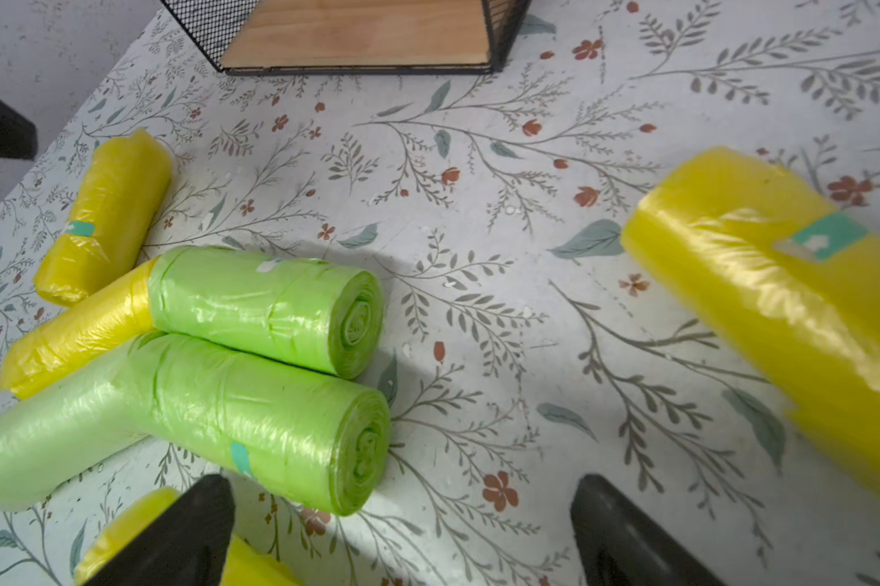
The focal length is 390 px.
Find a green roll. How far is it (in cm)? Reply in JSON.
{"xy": [296, 311], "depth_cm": 17.5}
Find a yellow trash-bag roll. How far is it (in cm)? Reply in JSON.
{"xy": [92, 253], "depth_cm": 28.4}
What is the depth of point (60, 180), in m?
0.457
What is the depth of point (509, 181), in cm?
22.0
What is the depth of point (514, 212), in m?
0.211
